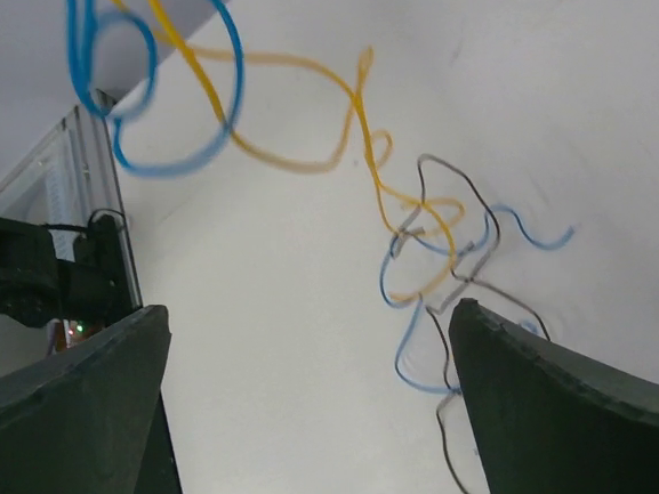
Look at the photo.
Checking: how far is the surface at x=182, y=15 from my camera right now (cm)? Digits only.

63.0

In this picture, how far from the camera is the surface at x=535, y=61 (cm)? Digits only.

37.0

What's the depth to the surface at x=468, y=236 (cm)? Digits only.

36.1

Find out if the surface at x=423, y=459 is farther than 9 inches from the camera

yes

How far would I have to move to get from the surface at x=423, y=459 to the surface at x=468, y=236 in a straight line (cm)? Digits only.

15.9

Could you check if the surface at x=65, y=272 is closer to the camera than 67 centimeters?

yes

